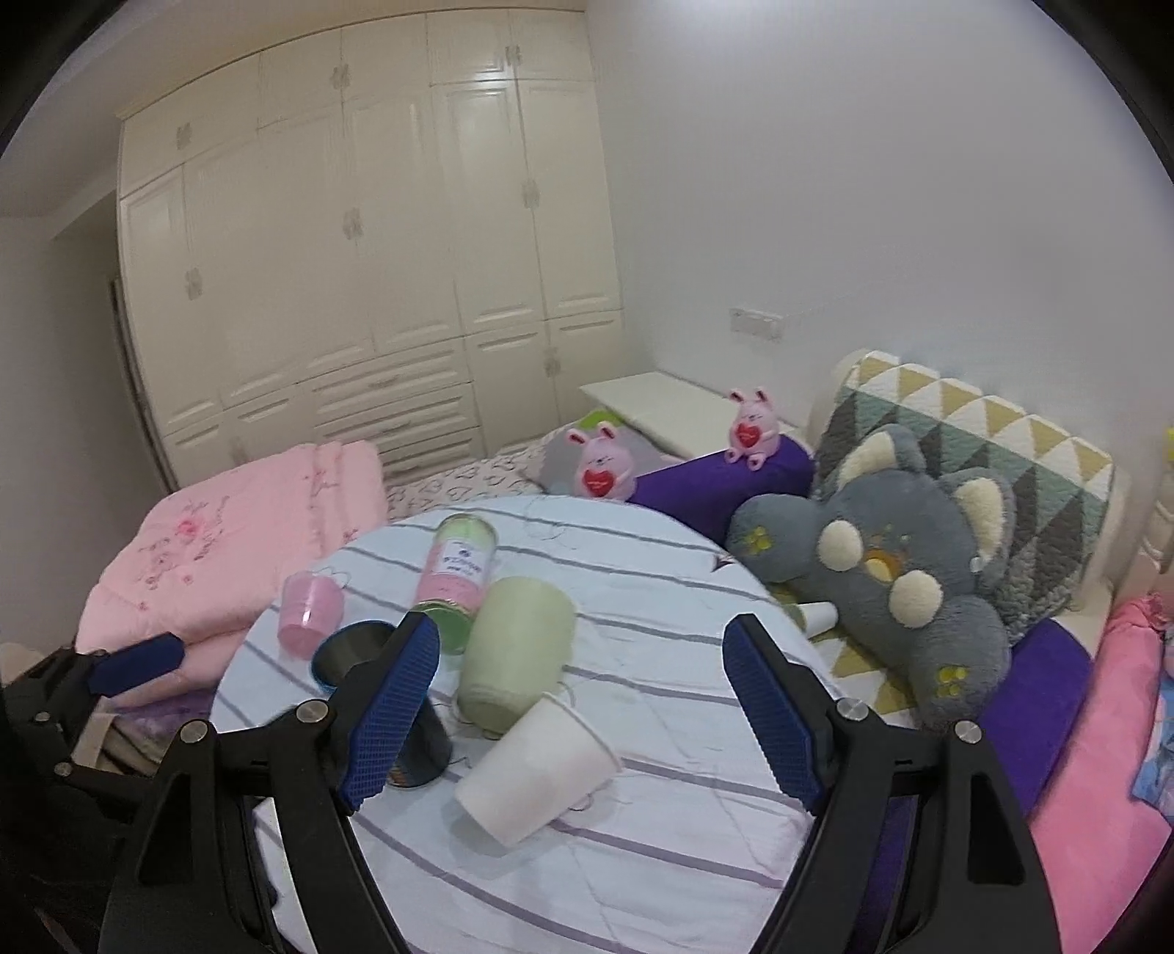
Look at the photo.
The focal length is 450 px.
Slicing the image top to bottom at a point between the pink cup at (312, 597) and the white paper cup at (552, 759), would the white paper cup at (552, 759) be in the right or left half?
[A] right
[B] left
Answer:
[A] right
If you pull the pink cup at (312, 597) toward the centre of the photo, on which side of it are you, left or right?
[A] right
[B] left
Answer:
[A] right
